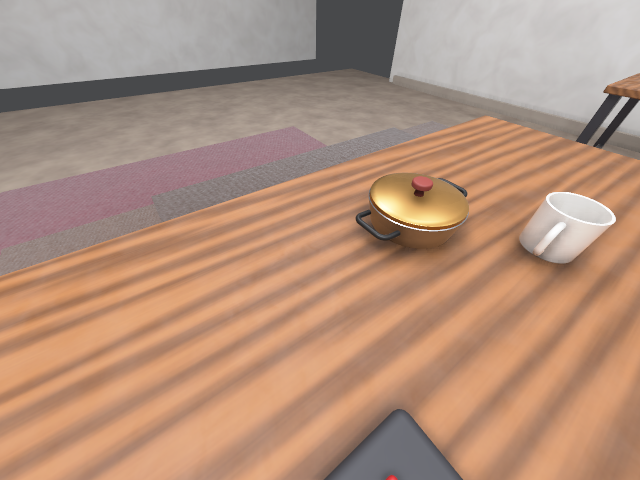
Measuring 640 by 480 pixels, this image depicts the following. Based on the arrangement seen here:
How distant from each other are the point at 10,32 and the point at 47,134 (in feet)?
8.64

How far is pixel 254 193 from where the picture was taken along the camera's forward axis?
57.8 cm

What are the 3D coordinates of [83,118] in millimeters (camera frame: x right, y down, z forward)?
(-2850, -1464, 3074)

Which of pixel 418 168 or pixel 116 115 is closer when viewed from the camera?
pixel 418 168

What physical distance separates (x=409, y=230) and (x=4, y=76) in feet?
21.32

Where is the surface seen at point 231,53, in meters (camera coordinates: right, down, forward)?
(-1.866, -3.932, 5.378)

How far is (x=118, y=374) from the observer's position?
11.72 inches

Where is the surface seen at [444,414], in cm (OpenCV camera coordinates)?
(13.4, 18.8, 27.5)

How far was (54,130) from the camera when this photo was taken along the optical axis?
9.153 ft

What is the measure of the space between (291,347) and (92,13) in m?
6.32

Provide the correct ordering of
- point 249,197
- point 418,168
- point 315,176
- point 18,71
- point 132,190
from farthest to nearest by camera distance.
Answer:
point 18,71
point 132,190
point 418,168
point 315,176
point 249,197

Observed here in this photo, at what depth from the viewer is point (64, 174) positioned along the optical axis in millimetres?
2121

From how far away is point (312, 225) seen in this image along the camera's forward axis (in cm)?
50.1

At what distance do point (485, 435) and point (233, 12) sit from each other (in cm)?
692.5

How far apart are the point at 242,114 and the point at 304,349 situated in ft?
11.79

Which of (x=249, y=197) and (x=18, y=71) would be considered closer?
(x=249, y=197)

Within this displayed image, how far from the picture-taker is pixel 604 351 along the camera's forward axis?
0.33m

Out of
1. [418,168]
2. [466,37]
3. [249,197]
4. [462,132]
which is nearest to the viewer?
[249,197]

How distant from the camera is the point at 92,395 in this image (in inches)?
11.08

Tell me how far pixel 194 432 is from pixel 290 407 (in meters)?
0.10

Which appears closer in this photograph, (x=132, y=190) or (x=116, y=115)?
(x=132, y=190)

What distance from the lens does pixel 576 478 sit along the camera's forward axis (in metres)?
0.24

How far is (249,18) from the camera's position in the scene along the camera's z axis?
17.123ft
